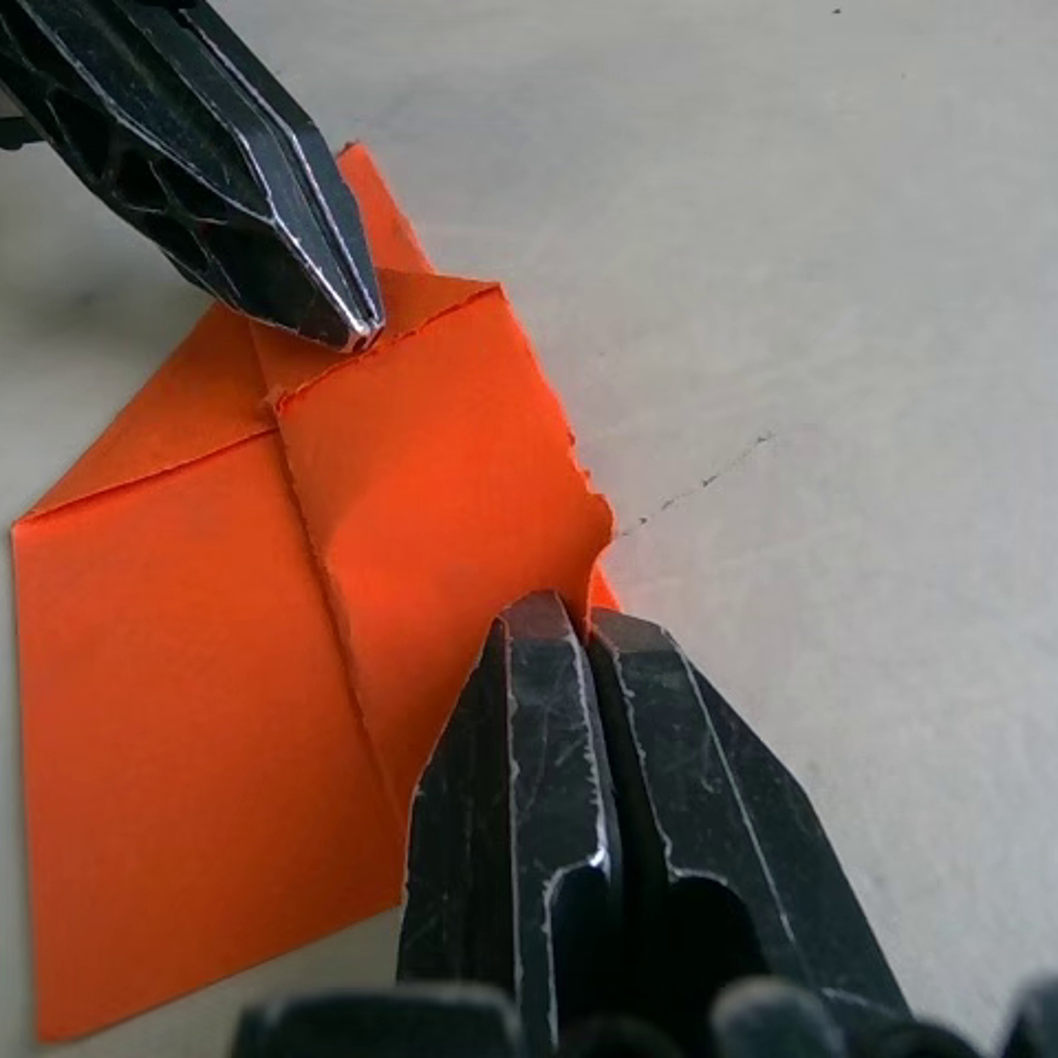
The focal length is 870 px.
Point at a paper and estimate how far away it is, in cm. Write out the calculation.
Pixel: (265, 574)
Opposite edges: (31, 912), (528, 348)
Size in pixels = √((528 - 31)² + (912 - 348)²) = 752 px
Actual size ≈ 10.2 cm
Depth = focal length × actual size / size in pixels = 870 × 10.2 / 752 = 11.8 cm
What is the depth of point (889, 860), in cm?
9.3
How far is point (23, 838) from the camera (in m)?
0.11
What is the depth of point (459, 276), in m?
0.15
